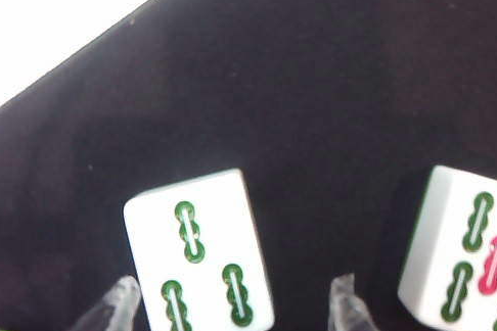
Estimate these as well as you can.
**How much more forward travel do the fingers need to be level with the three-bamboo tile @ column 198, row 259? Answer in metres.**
0.026m along the approach axis.

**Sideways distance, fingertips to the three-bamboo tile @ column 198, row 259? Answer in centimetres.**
Looks like 1.1cm to the left.

